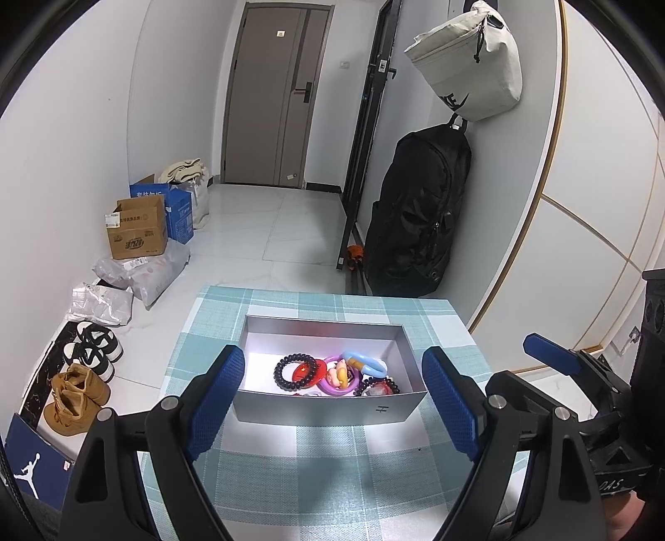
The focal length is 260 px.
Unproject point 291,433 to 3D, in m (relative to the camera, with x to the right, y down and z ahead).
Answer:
(-0.040, 0.148, 0.223)

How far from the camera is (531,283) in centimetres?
45.4

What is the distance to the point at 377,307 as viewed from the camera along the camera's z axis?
415 millimetres

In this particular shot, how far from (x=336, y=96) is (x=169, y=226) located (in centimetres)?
186.8

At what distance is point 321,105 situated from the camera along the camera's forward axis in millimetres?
1947

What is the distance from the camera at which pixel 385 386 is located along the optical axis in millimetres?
263

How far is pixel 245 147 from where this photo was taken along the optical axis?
2.127 metres

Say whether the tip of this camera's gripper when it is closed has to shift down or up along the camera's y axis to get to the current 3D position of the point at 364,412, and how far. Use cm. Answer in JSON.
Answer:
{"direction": "down", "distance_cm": 8.7}

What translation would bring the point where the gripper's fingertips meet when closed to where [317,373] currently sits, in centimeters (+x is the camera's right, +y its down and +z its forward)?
(-1.5, 6.3, 13.9)

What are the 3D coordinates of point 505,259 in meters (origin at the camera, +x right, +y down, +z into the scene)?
(0.334, -0.047, 0.410)

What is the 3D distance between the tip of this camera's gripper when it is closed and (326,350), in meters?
0.178

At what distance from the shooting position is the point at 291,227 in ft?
5.350

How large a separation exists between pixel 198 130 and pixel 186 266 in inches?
51.82

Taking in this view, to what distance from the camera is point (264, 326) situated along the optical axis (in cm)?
27.4

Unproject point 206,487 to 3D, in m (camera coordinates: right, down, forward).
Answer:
(-0.111, 0.181, 0.152)

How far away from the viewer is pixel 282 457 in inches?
7.81

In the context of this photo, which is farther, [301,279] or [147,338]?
[301,279]

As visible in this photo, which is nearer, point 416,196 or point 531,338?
point 531,338

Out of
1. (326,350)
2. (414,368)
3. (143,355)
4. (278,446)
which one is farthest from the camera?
(143,355)

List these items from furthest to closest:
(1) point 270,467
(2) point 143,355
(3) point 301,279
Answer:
(3) point 301,279, (2) point 143,355, (1) point 270,467

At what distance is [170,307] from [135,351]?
0.246m

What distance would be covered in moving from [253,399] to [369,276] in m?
0.551

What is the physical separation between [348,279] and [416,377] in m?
1.012

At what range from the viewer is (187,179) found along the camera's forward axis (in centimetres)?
116.2

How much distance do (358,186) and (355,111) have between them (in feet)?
5.089

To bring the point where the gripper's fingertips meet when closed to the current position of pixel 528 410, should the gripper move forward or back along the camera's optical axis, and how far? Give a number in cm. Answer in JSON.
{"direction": "back", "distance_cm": 5.3}

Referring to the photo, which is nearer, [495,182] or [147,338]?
[495,182]
